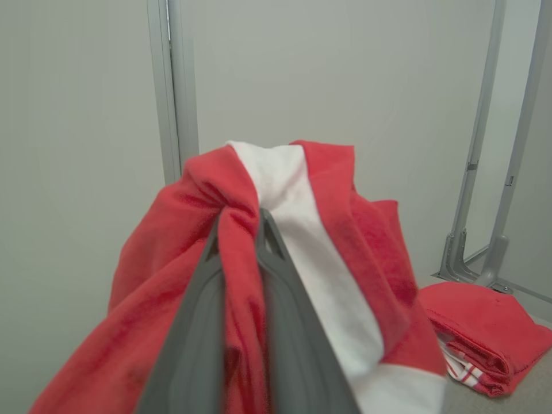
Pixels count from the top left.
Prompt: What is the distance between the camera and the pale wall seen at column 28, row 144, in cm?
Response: 36.4

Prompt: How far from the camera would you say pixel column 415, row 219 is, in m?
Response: 0.966

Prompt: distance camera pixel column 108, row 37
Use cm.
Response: 38.4

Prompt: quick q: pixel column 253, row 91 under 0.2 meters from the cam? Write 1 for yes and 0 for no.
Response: 0

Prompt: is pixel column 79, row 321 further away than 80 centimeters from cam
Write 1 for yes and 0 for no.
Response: 0

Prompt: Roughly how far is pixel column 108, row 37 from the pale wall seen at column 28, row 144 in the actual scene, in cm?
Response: 19.6

